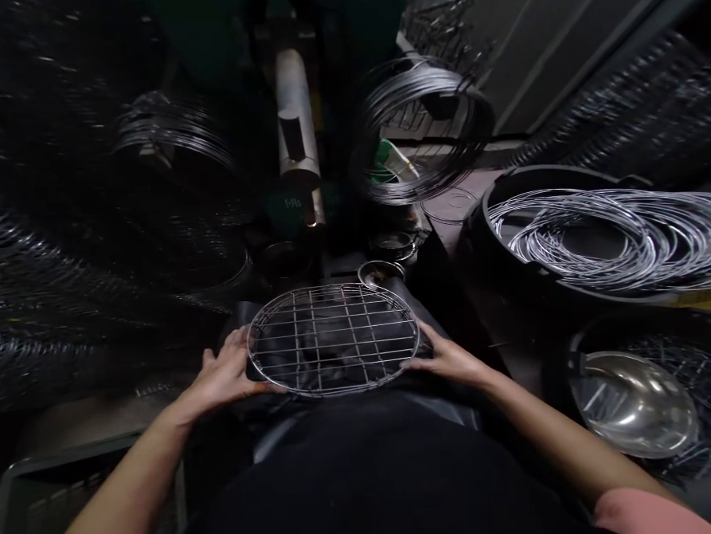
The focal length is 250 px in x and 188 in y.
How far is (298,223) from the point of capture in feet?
2.971

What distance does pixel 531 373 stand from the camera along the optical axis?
0.493 meters

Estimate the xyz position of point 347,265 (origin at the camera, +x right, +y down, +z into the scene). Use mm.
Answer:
(-34, -3, 1040)

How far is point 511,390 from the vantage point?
1.013 feet

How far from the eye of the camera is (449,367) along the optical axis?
33.1cm

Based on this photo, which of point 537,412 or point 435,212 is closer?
point 537,412

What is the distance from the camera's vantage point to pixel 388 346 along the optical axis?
446mm

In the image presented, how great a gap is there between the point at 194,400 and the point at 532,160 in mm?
1364

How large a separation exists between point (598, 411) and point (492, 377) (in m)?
0.329

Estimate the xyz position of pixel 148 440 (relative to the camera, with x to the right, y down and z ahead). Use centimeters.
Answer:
(-22.3, 24.8, 25.6)

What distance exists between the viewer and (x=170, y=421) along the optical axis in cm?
26.5

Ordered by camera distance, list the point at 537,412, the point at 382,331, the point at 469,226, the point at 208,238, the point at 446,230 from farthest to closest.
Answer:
the point at 208,238 > the point at 446,230 > the point at 469,226 > the point at 382,331 > the point at 537,412

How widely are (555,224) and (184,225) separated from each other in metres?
0.952

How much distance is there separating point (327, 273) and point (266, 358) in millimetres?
557

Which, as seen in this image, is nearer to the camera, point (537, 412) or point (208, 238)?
point (537, 412)

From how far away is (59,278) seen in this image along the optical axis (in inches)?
19.45

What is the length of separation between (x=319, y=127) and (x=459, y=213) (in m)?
0.423

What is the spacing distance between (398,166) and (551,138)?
2.173 ft

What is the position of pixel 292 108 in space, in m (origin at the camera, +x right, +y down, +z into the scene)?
(-0.071, -0.231, 0.287)

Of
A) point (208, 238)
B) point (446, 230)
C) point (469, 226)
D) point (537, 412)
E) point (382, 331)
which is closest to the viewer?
point (537, 412)

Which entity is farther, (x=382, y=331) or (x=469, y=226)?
(x=469, y=226)

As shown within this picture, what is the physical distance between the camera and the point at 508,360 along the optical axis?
1.666 feet

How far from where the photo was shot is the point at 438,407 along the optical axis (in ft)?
1.122
